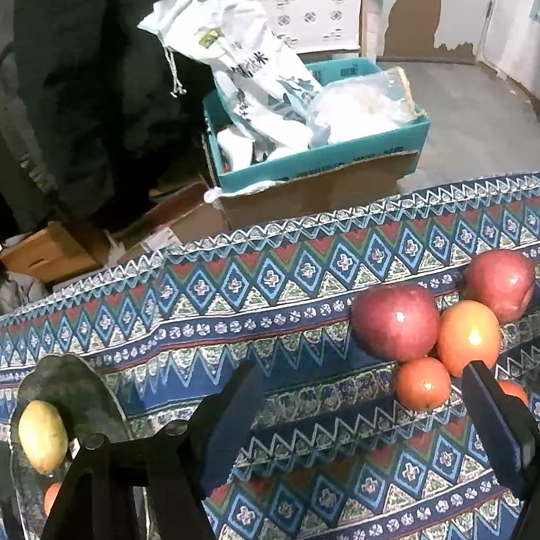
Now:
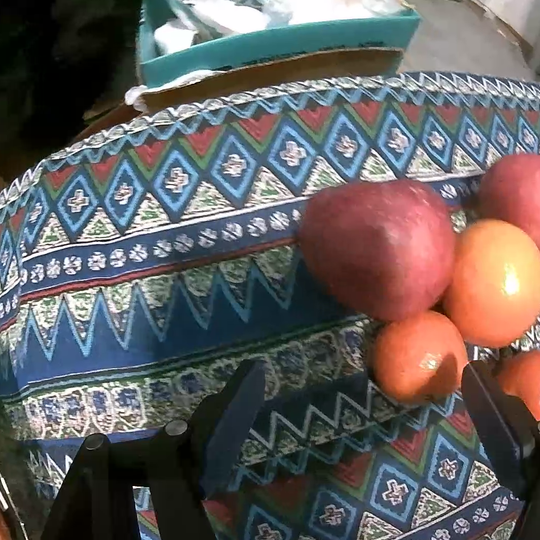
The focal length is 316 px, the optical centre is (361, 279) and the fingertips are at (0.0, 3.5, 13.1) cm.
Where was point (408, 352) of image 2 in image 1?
[414, 380]
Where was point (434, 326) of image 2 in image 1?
[429, 365]
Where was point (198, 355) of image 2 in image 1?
[292, 385]
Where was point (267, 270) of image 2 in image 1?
[332, 335]
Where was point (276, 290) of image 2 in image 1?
[338, 347]
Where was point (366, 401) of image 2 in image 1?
[393, 412]
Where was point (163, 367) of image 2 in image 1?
[270, 391]
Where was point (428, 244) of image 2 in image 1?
[420, 322]
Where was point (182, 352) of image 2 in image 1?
[283, 383]
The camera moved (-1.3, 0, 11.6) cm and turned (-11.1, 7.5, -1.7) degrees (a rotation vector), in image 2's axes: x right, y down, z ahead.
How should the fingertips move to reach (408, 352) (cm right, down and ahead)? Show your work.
In image 1: (414, 380)
Lens distortion: small
With the camera's turn undone = (414, 380) rotated by (11.1, -7.5, 1.7) degrees = (369, 316)
Shift in x = 369 - 408 = -39 px
Pixels from centre = 369 - 361 = 8 px
Depth = (focal length * move right - pixels from centre * move ahead) / shift = (316 * (-1.3) - 8 * 11.6) / (-39) = (-410.8 - 92.8) / (-39) = -503.6 / (-39) = 12.9 cm
Right of the camera = (x - centre x) * depth / focal length = (408 - 361) * 12.9 / 316 = 1.9 cm
Down from the camera = (y - centre y) * depth / focal length = (352 - 279) * 12.9 / 316 = 3.0 cm
Offset = (right, down, depth) - fingertips = (1.9, 3.0, 12.9) - (0.0, 3.5, 13.1) = (1.9, -0.5, -0.2) cm
Between the fingers? maybe
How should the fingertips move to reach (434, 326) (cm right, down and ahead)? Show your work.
In image 1: (429, 365)
Lens distortion: small
With the camera's turn undone = (429, 365) rotated by (11.1, -7.5, 1.7) degrees = (384, 302)
Shift in x = 384 - 434 = -50 px
Pixels from centre = 384 - 361 = 23 px
Depth = (focal length * move right - pixels from centre * move ahead) / shift = (316 * (-1.3) - 23 * 11.6) / (-50) = (-410.8 - 266.8) / (-50) = -677.6 / (-50) = 13.6 cm
Right of the camera = (x - centre x) * depth / focal length = (434 - 361) * 13.6 / 316 = 3.1 cm
Down from the camera = (y - centre y) * depth / focal length = (326 - 279) * 13.6 / 316 = 2.0 cm
Offset = (right, down, depth) - fingertips = (3.1, 2.0, 13.6) - (0.0, 3.5, 13.1) = (3.1, -1.5, 0.5) cm
Between the fingers? maybe
